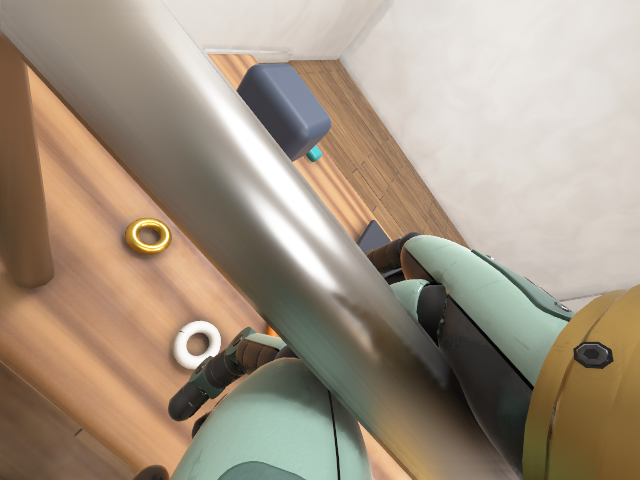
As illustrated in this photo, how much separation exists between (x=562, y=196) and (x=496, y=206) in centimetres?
62.1

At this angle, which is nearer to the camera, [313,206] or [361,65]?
[313,206]

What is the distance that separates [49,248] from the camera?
0.178 meters

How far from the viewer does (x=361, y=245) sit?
50.4 centimetres

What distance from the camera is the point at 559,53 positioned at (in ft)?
7.741

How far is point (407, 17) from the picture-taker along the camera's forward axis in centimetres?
269.4

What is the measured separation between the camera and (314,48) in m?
2.469

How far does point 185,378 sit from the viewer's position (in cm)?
25.9

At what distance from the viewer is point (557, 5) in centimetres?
222.2

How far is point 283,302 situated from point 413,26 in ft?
11.952

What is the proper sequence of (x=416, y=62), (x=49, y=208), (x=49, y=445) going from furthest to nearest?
(x=416, y=62)
(x=49, y=445)
(x=49, y=208)

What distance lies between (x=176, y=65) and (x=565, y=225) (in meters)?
4.199

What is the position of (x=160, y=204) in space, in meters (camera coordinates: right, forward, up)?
(-0.029, 0.046, 0.006)

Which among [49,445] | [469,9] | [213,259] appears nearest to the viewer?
[213,259]

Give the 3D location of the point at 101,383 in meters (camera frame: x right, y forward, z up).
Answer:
(-0.187, 0.219, -0.123)

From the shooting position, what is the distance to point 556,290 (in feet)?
11.382

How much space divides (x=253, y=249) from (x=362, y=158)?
2.646 meters

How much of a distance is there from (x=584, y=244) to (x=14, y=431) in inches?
181.94

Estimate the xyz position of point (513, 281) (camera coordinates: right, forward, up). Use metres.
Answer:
(0.049, 0.064, -0.010)

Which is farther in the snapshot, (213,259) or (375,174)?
(375,174)

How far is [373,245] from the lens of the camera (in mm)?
532

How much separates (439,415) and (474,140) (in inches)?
143.63

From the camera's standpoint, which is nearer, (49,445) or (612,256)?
(49,445)
